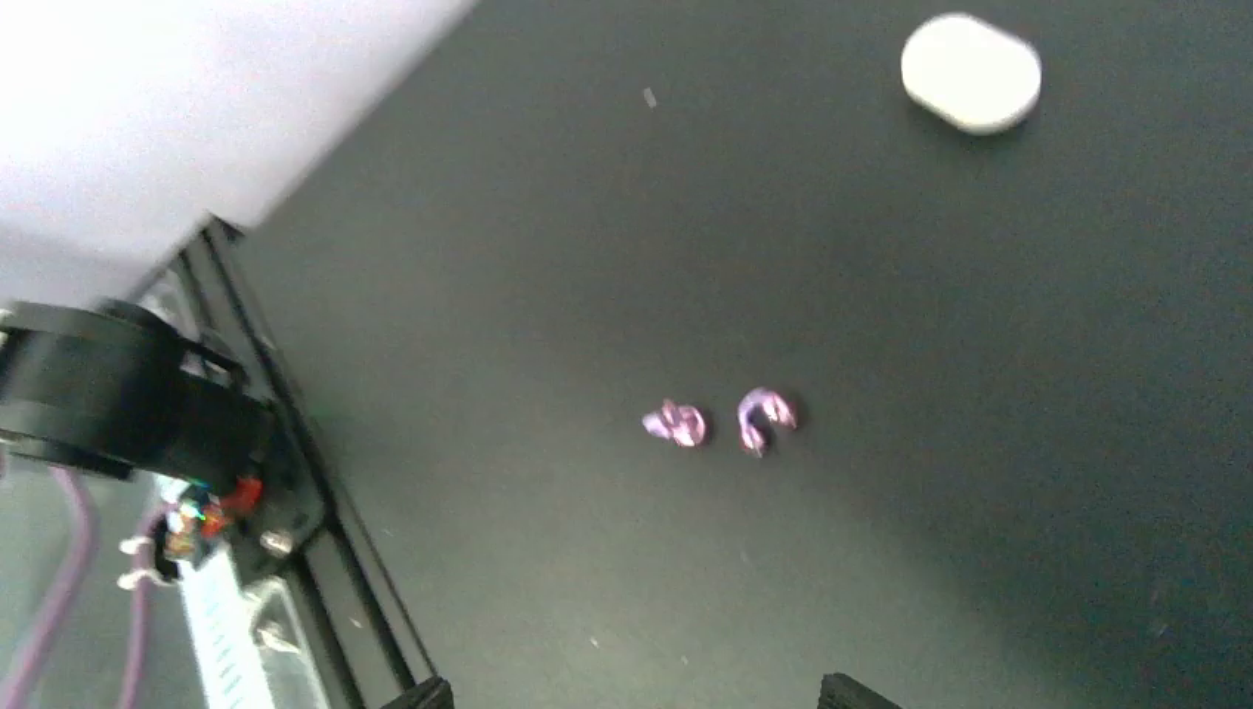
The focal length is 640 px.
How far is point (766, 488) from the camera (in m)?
0.275
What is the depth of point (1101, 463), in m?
0.227
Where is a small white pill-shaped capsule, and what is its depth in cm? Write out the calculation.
Pixel: (968, 65)
Opposite edges: (907, 44), (1033, 104)
Size in pixels = sqrt((1033 - 907)**2 + (104 - 44)**2) = 140 px
Physical size ~ 6.8 cm
Depth = focal length * physical size / size in pixels = 640 * 6.8 / 140 = 31.1 cm
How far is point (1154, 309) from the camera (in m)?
0.240
